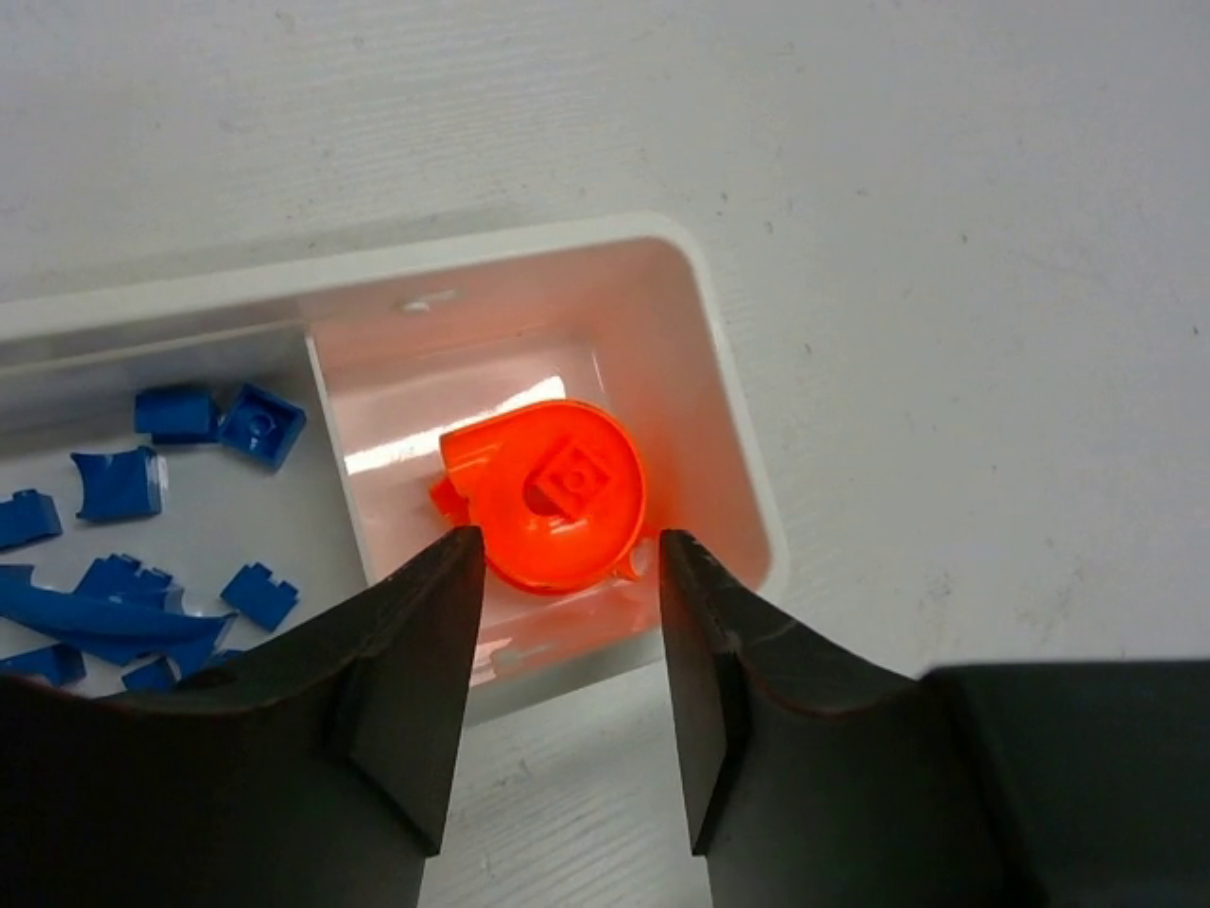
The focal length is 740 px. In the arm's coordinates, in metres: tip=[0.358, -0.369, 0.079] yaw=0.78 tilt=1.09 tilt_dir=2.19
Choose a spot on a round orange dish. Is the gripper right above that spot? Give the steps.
Round orange dish: at (549, 473)
Where the gripper would land: (542, 555)
Error right in the image ≈ 0.001 m
Error up in the image ≈ 0.020 m
Image right, in the arm's axes = (cos(yaw), sin(yaw)) = (cos(0.78), sin(0.78)) = (0.711, 0.703)
Image up, in the arm's axes = (-sin(yaw), cos(yaw)) = (-0.703, 0.711)
Move = error right · image right + error up · image up = 0.001 · (0.711, 0.703) + 0.020 · (-0.703, 0.711) = (-0.013, 0.015) m
Target = tip + move = (0.358, -0.369) + (-0.013, 0.015) = (0.345, -0.354) m
Length of the move = √((-0.013)² + 0.015²) = 0.01985 m
Lined up (within 0.02 m)? 0.01985 < 0.02, so yes
